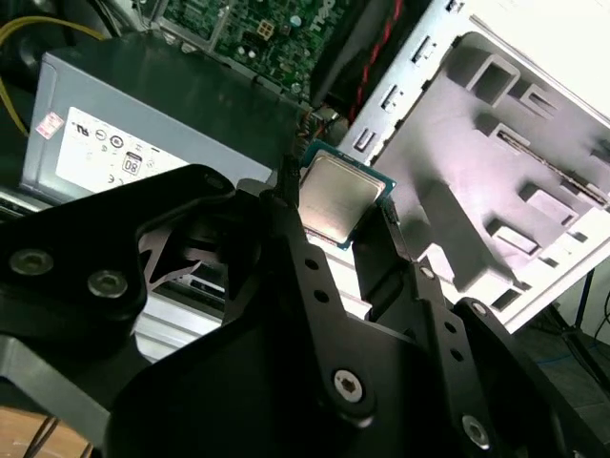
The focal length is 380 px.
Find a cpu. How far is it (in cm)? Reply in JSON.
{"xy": [334, 196], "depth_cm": 14.8}
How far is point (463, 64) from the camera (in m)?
0.302
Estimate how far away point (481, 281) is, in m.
0.252
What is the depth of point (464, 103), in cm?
32.7
